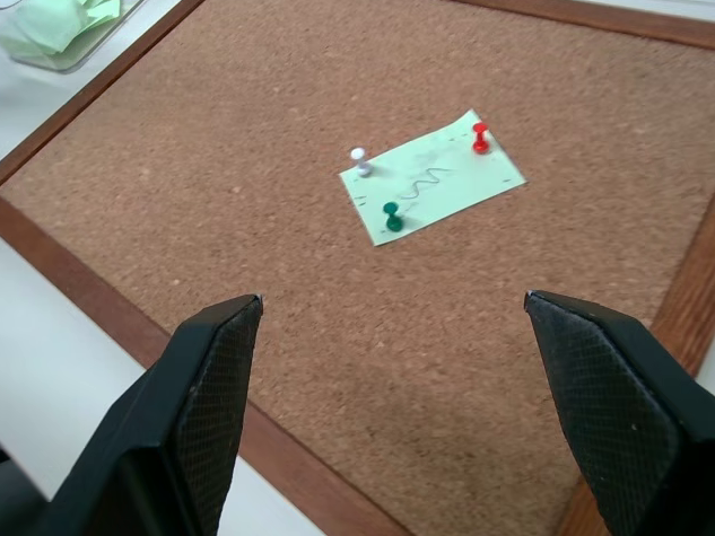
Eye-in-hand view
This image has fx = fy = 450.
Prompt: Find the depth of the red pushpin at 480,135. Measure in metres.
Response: Approximately 0.210 metres.

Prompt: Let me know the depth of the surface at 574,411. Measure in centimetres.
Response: Its depth is about 8.5 centimetres.

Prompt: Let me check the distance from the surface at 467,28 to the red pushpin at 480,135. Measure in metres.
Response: The distance is about 0.096 metres.

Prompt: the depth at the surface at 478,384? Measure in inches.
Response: 6.6 inches or so.

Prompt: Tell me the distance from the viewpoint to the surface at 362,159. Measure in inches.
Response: It's 8.5 inches away.

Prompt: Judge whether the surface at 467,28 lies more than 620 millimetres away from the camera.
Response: no

